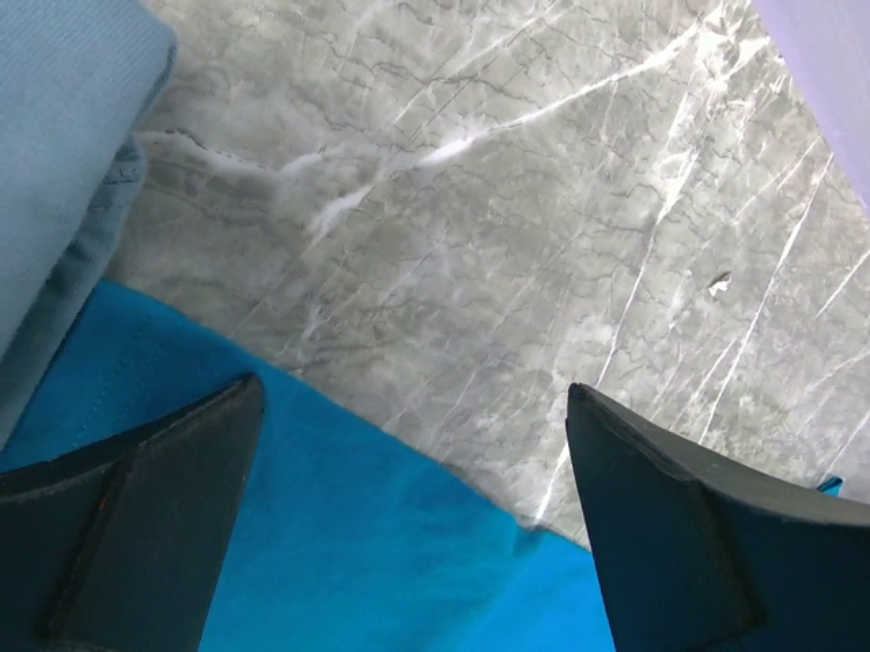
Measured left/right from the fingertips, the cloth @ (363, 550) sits 19 millimetres left.
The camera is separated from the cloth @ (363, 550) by 189 millimetres.
